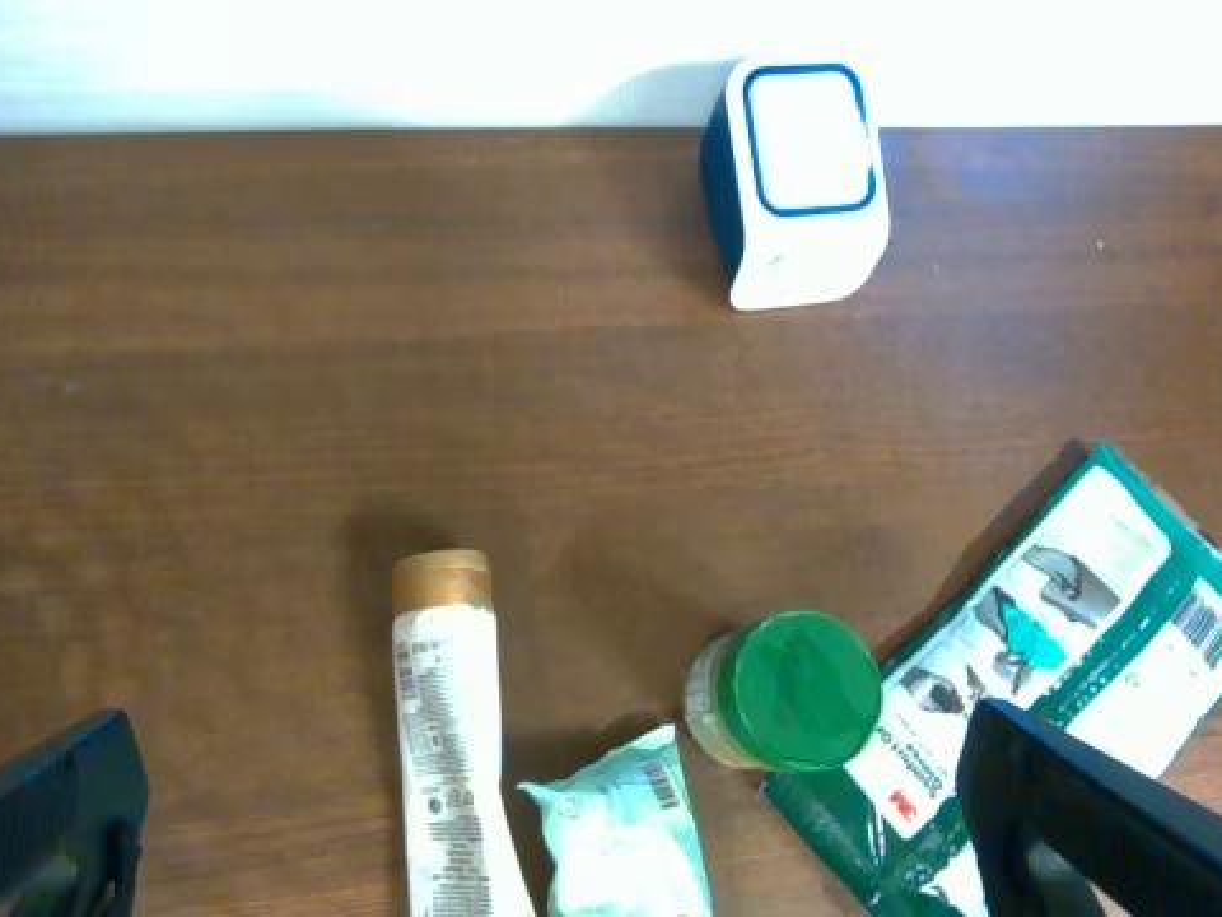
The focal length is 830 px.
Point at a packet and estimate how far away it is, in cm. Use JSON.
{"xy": [619, 826], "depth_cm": 36.5}
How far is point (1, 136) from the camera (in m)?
0.49
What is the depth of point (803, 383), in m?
0.50
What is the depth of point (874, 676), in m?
0.36
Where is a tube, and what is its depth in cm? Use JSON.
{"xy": [428, 650], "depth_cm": 37.4}
